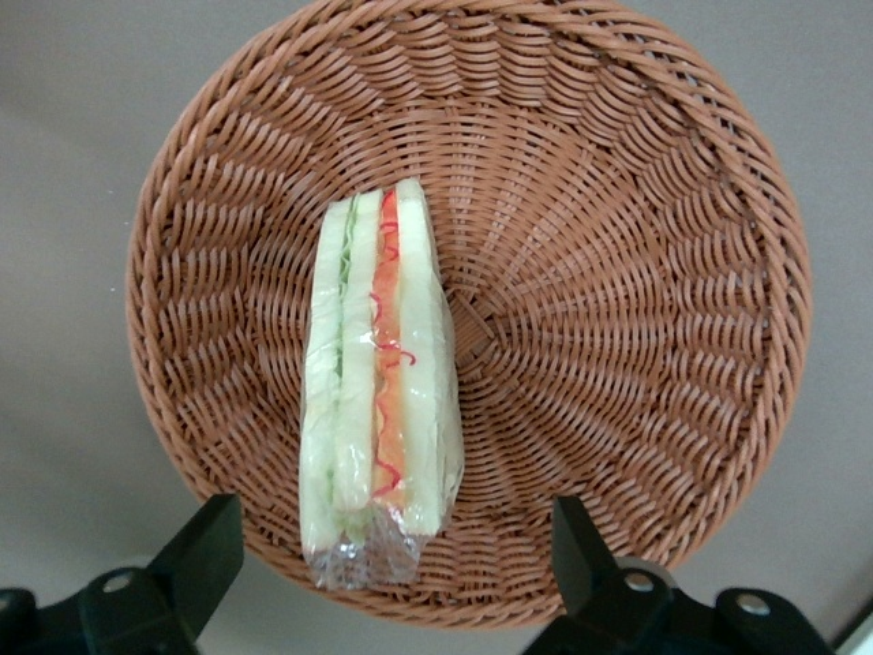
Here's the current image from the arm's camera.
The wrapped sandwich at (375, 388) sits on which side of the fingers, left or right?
left
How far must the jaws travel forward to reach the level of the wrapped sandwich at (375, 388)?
about 28 mm
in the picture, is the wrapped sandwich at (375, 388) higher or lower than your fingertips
higher
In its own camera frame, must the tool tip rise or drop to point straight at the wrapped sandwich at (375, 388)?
up
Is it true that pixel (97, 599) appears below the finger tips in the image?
yes
